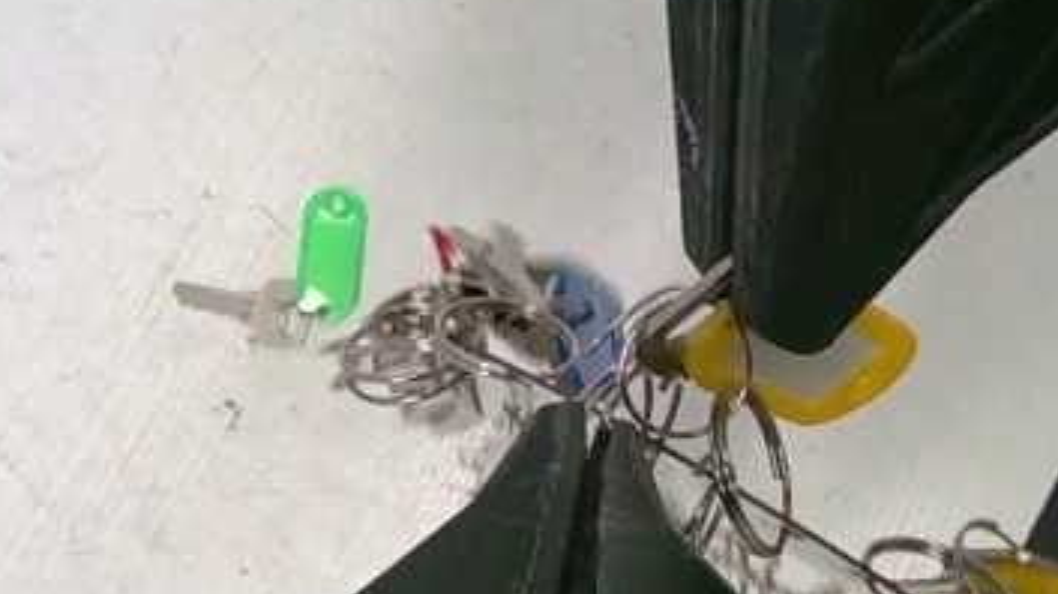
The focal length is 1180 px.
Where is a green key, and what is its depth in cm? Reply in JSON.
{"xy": [337, 214], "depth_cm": 42.8}
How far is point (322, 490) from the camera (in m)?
0.417
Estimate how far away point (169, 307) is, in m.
0.430
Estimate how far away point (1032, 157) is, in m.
0.418
